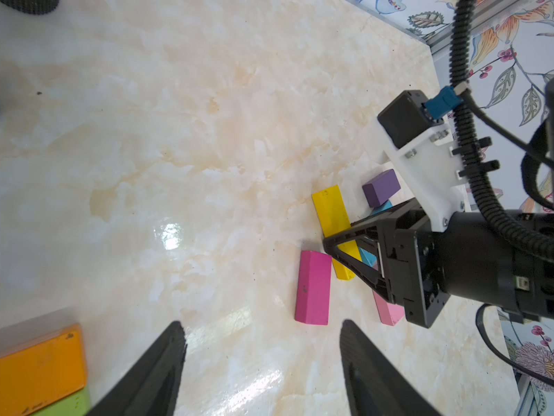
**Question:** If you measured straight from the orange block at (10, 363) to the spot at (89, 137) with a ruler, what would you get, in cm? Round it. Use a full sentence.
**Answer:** The distance of the orange block at (10, 363) from the spot at (89, 137) is about 12cm.

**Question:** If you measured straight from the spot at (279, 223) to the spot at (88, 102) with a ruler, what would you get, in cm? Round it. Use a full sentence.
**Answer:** The distance of the spot at (279, 223) from the spot at (88, 102) is about 17cm.

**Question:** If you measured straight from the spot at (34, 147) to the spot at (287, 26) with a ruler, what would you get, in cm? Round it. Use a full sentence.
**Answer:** The distance of the spot at (34, 147) from the spot at (287, 26) is about 27cm.

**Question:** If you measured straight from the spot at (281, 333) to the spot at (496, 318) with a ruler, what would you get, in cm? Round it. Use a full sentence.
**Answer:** The distance of the spot at (281, 333) from the spot at (496, 318) is about 53cm.

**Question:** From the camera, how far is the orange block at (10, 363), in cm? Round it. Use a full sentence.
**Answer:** Relative to the camera, the orange block at (10, 363) sits at a depth of 10cm.

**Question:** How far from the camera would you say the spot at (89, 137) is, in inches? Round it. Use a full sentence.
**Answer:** The range from the camera to the spot at (89, 137) is 6in.

